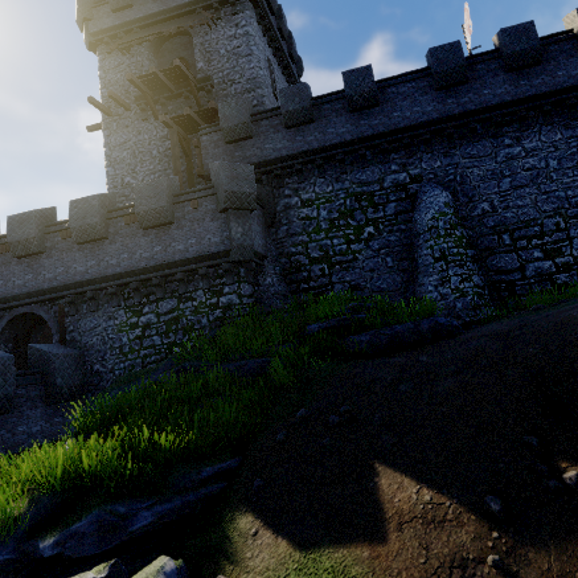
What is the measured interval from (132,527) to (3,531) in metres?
1.94

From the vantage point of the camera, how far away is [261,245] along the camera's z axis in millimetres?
18114

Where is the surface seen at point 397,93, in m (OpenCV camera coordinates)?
(4.87, -8.78, 18.06)

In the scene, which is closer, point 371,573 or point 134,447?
point 371,573

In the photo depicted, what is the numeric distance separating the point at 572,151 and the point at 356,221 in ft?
30.7

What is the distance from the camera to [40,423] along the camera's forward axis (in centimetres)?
1595

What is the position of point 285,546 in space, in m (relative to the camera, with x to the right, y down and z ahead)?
(-0.03, 3.84, 6.61)

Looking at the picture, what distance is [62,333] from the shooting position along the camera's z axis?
60.8ft

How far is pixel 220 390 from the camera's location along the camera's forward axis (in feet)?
38.3

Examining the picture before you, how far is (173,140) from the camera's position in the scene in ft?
71.5

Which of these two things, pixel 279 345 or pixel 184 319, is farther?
pixel 184 319

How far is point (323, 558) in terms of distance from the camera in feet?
20.3

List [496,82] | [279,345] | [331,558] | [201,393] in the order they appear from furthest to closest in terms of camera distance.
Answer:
[496,82]
[279,345]
[201,393]
[331,558]

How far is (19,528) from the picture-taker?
7435mm

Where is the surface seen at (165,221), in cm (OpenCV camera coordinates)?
(-478, -273, 1705)

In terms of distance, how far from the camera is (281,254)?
1936 centimetres

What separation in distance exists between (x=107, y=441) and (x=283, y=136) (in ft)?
49.2

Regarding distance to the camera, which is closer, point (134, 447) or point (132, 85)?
point (134, 447)

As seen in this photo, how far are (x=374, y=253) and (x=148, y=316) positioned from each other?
9.75 meters

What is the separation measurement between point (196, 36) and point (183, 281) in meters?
15.6

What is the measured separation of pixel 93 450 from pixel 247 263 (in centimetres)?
969

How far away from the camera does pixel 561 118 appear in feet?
54.2

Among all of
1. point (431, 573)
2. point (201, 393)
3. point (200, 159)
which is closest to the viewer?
point (431, 573)
